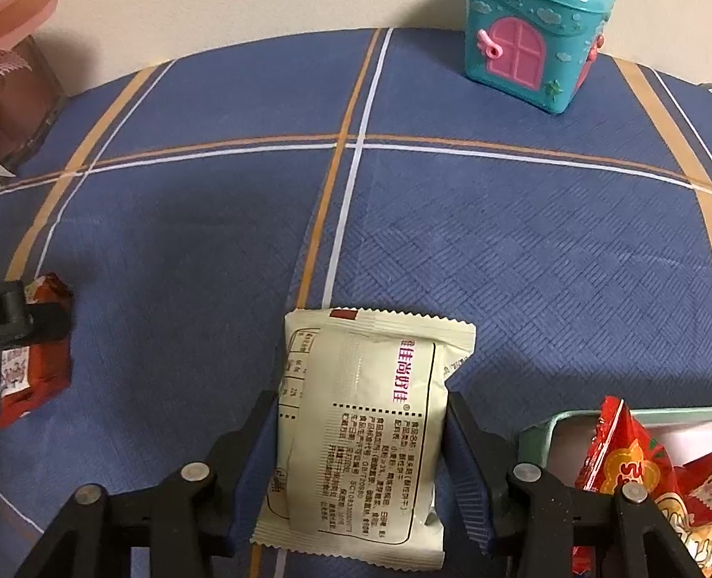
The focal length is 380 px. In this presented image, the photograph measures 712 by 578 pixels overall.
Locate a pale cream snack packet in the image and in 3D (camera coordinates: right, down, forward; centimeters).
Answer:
(365, 436), at (0.3, 4.3, 10.5)

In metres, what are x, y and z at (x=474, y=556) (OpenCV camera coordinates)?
(0.040, 0.089, 0.099)

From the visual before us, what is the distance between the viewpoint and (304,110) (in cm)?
20.6

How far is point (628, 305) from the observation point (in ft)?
0.424

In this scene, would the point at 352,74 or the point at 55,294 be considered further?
the point at 352,74

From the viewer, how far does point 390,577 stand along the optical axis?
0.326 feet

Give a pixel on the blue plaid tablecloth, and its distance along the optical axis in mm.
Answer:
(535, 267), 143 mm

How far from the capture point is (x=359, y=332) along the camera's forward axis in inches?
4.76

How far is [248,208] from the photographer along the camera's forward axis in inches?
6.87

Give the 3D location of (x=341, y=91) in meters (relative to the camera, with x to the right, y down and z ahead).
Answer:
(-0.009, -0.123, 0.213)

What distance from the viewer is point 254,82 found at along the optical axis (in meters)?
0.234

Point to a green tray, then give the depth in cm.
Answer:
[553,424], 8.9 cm

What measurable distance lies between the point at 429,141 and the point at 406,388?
0.130 metres

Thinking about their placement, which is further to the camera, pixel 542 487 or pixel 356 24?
pixel 356 24

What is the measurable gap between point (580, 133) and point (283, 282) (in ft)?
0.603

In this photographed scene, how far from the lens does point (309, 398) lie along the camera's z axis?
4.38 inches

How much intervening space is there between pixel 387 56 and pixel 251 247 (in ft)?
0.574

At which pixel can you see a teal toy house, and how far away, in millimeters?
(535, 40), 155 millimeters

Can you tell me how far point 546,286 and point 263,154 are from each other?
15.4 cm

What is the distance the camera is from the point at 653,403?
11.0 centimetres

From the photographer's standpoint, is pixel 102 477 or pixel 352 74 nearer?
pixel 102 477
